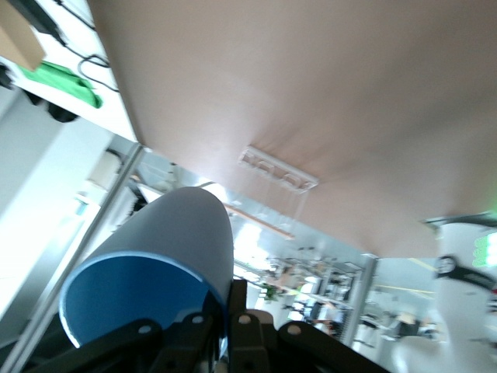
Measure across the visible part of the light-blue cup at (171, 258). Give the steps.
True size ≈ 8.4 cm
Endpoints: (65, 280), (232, 246)
Size in pixels = √((232 − 65)² + (280 − 246)²) = 170 px
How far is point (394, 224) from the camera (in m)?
0.948
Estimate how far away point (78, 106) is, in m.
1.126
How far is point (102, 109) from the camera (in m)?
1.069
